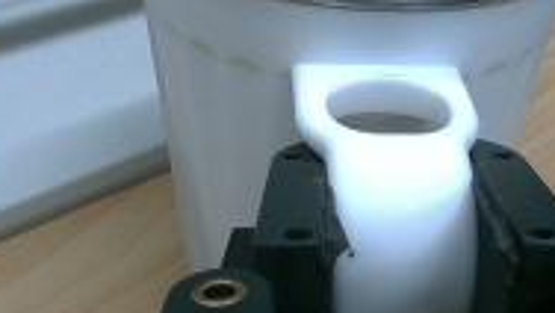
1. The mug at (x=343, y=45) or point (x=36, y=208): which one is nearer the camera?
mug at (x=343, y=45)
2. Along the viewing direction, how far away is point (x=143, y=131), in m? Digits only.
0.228
3. Which is at less depth: point (x=63, y=199) or point (x=459, y=281)?
point (x=459, y=281)
4. I'd like to know which is nearer the camera: point (x=66, y=128) or point (x=45, y=10).
point (x=66, y=128)
